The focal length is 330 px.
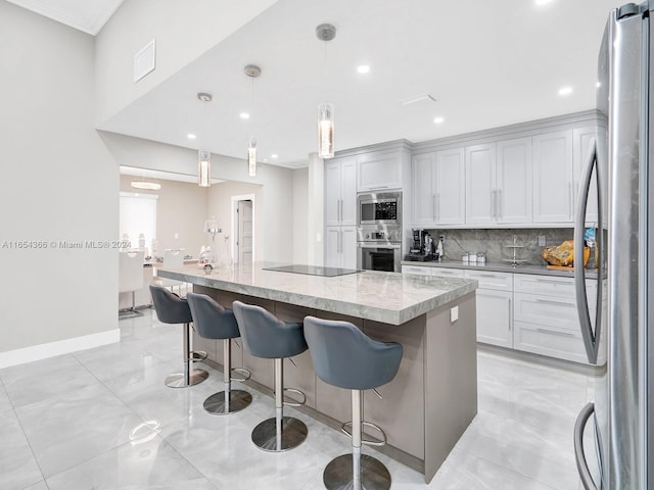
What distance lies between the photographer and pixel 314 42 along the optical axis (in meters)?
2.19

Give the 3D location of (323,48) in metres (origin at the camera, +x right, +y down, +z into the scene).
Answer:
(-0.02, -1.35, 2.26)

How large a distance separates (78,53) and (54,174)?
4.73 ft

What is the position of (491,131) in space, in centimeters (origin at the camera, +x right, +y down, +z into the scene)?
(195, -135, 391)

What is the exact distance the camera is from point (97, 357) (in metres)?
3.60

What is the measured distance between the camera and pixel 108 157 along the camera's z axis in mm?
4094

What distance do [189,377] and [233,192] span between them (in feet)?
20.1

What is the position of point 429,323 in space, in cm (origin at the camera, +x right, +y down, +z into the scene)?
(55, 42, 178)

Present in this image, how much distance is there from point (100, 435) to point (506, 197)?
4343 mm

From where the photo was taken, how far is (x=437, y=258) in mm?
4551

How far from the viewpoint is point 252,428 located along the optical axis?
7.38 feet

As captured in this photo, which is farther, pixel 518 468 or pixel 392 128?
pixel 392 128

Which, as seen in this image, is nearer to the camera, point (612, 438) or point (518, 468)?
point (612, 438)

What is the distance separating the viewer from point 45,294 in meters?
3.65

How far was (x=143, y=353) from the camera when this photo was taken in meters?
3.70

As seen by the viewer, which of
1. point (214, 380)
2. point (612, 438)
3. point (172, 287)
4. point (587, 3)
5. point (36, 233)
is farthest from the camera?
point (172, 287)

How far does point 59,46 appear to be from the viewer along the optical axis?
3682mm

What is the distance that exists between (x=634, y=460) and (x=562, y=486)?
142 cm

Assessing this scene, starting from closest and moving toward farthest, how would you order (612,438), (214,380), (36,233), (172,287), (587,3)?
(612,438) < (587,3) < (214,380) < (36,233) < (172,287)

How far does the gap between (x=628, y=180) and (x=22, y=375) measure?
4.55 metres

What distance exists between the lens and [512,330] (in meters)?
3.50

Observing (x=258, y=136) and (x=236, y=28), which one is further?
(x=258, y=136)

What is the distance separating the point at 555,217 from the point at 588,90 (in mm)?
1252
